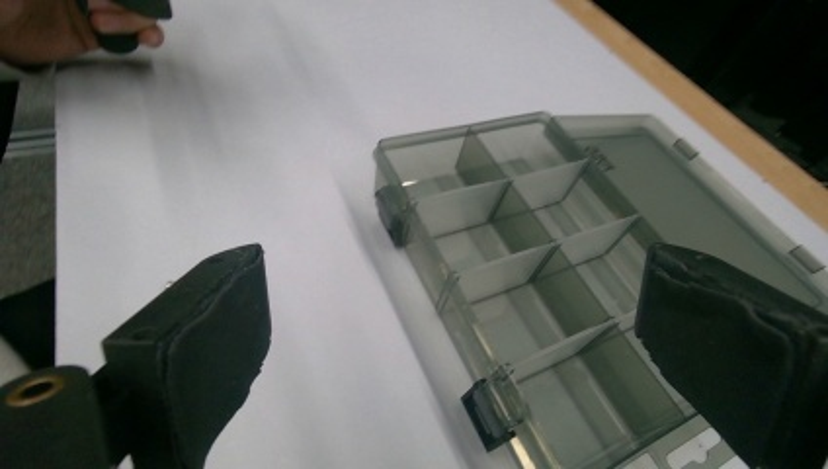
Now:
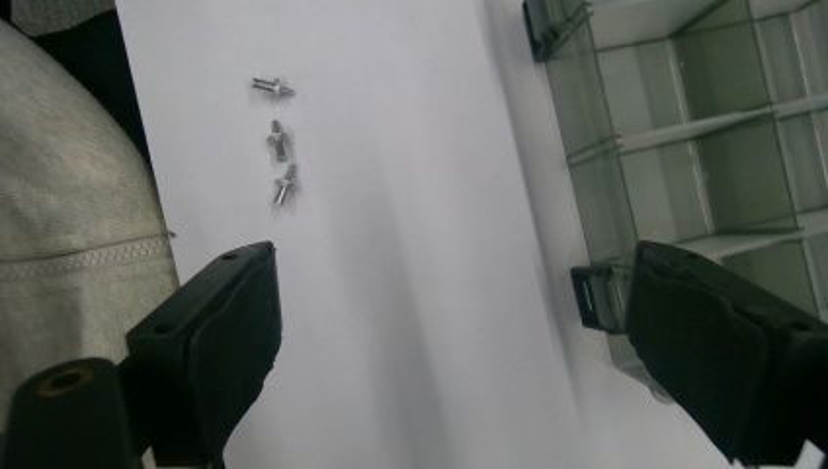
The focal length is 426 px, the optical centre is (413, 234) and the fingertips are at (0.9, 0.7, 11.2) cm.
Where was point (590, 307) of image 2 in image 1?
[486, 430]
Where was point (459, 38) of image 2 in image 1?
[336, 239]
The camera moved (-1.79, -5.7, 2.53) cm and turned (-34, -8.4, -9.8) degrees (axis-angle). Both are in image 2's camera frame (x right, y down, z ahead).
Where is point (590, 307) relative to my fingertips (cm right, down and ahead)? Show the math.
Same point in image 1: (486, 430)
Lens distortion: small
Corrected for the turn = (486, 430) rotated by (34, 8.4, 9.8) degrees = (533, 181)
Disparity in y = 181 − 307 = -126 px
Pixels from centre = 181 − 234 = -53 px
Depth = (focal length × move down − pixels from centre × move ahead) ÷ disparity = (426 × (-5.7) − (-53) × 2.53) ÷ (-126) = (-2428.2 − (-134.09)) ÷ (-126) = -2294.11 ÷ (-126) = 18.2 cm
Right of the camera = (x − centre x) × depth ÷ focal length = (590 − 413) × 18.2 ÷ 426 = 7.6 cm
Down from the camera = (y − centre y) × depth ÷ focal length = (307 − 234) × 18.2 ÷ 426 = 3.1 cm
Offset = (right, down, depth) − fingertips = (7.6, 3.1, 18.2) − (0.9, 0.7, 11.2) = (6.7, 2.4, 7.0) cm
Between the fingers? no
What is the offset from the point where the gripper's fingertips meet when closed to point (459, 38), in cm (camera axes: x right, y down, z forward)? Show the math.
Same point in image 1: (336, 239)
Lens distortion: small
Corrected for the turn = (336, 239) rotated by (34, 8.4, 9.8) degrees = (417, -54)
Disparity in y = -54 − 38 = -92 px
Pixels from centre = -54 − 234 = -288 px
Depth = (focal length × move down − pixels from centre × move ahead) ÷ disparity = (426 × (-5.7) − (-288) × 2.53) ÷ (-92) = (-2428.2 − (-728.64)) ÷ (-92) = -1699.56 ÷ (-92) = 18.5 cm
Right of the camera = (x − centre x) × depth ÷ focal length = (459 − 413) × 18.5 ÷ 426 = 2.0 cm
Down from the camera = (y − centre y) × depth ÷ focal length = (38 − 234) × 18.5 ÷ 426 = -8.5 cm
Offset = (right, down, depth) − fingertips = (2.0, -8.5, 18.5) − (0.9, 0.7, 11.2) = (1.1, -9.2, 7.3) cm
Between the fingers? no
